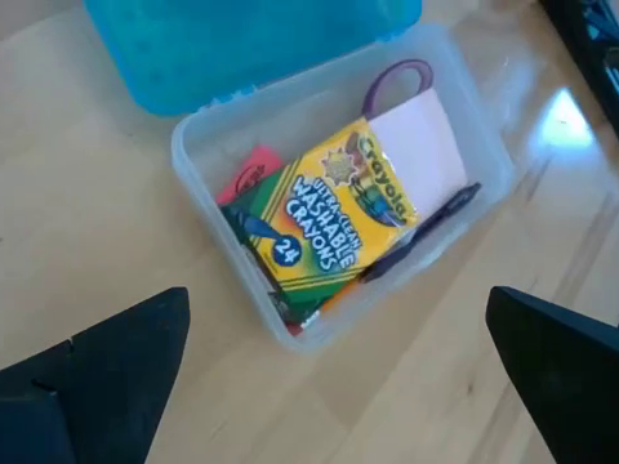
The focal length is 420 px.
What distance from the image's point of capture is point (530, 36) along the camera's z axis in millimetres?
413

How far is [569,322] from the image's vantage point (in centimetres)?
8.2

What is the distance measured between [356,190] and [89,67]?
15.2cm

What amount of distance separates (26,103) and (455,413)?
1.065 ft

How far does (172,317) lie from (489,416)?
304 millimetres

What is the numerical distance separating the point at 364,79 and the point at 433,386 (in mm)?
217

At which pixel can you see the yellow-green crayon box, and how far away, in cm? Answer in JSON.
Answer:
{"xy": [325, 213], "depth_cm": 21.9}

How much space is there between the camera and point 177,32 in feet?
0.740

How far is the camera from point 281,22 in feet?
0.856

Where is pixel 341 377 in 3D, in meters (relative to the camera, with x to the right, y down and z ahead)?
(0.019, 0.090, 0.257)

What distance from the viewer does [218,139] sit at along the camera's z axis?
233 millimetres

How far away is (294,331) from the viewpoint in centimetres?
22.1

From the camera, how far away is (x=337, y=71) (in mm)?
259

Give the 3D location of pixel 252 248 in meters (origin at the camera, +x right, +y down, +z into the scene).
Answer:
(-0.028, 0.008, 0.204)

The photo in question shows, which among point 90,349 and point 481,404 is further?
point 481,404

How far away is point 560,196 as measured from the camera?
402mm

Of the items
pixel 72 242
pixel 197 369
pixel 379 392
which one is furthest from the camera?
pixel 379 392

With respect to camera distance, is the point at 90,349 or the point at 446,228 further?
the point at 446,228
